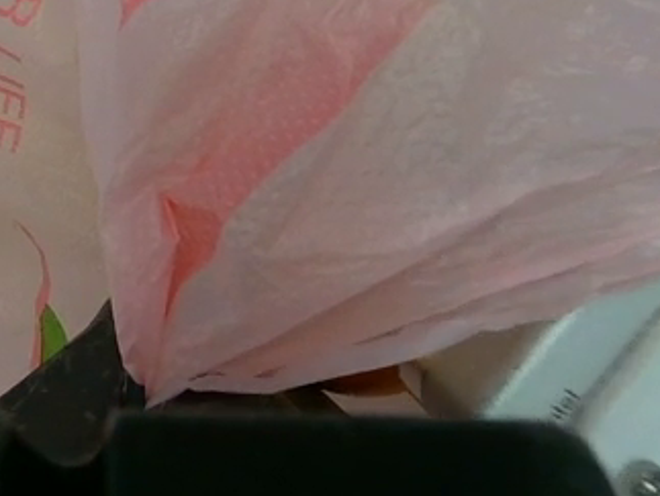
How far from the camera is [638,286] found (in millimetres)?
103

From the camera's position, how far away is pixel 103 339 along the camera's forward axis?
10.3 cm

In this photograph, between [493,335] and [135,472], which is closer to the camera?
[135,472]

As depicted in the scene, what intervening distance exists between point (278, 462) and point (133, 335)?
0.063 meters

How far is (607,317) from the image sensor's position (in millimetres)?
103

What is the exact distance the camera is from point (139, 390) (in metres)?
0.088

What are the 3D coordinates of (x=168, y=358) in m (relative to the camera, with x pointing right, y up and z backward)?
(-0.019, -0.013, -0.095)

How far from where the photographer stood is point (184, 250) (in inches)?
3.76

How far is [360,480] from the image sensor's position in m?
0.035

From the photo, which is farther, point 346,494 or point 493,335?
point 493,335

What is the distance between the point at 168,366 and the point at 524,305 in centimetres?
4.4

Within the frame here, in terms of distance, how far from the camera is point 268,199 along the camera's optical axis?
0.322 feet

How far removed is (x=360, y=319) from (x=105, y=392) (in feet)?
0.103

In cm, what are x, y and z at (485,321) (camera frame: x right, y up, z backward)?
(1.9, -0.9, -10.3)

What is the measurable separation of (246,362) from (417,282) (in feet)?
0.075

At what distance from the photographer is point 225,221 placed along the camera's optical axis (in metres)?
0.097

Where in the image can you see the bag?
(376, 7)
